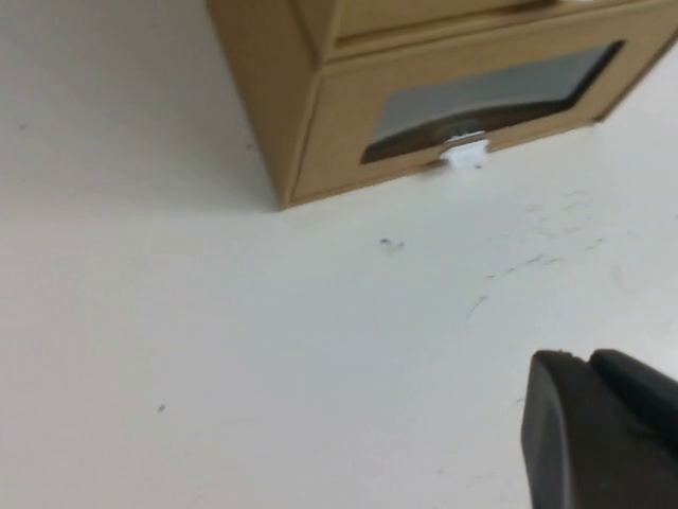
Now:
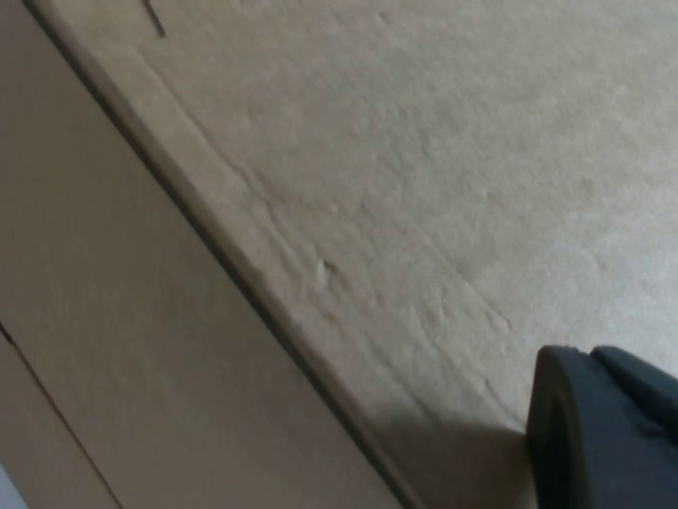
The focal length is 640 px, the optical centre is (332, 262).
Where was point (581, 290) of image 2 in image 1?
out of view
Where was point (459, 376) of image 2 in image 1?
out of view
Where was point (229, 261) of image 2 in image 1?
out of view
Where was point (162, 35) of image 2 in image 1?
out of view
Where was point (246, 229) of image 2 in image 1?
out of view
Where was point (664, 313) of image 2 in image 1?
out of view
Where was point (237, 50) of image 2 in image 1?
out of view
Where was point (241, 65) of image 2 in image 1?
out of view
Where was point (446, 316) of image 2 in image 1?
out of view
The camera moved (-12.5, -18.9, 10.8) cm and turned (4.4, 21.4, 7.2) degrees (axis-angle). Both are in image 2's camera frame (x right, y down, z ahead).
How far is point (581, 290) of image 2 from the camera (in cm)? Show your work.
In image 1: out of view, so can't triangulate
Estimated depth ~ 17.3 cm
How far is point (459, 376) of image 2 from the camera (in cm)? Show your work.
In image 1: out of view, so can't triangulate
Estimated depth ~ 13.3 cm
